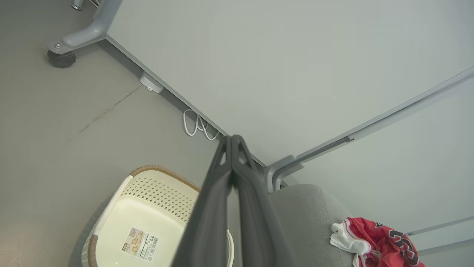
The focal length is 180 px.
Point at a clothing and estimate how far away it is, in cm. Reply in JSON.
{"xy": [382, 247], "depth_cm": 47.7}
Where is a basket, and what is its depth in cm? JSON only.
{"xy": [134, 238], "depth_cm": 43.1}
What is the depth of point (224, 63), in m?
0.659
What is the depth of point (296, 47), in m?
0.603
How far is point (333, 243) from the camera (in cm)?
49.6
